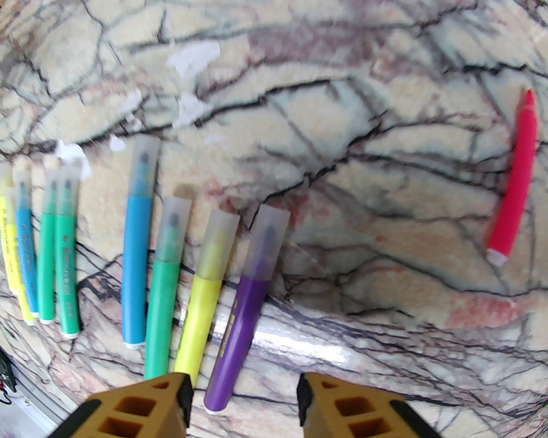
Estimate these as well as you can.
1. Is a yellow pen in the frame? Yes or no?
yes
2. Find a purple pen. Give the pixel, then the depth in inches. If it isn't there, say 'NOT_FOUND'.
(239, 308), 5.5in
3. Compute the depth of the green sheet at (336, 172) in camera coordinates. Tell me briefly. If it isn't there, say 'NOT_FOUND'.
NOT_FOUND
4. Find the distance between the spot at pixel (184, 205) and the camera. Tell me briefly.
The distance from the camera to the spot at pixel (184, 205) is 6.0in.
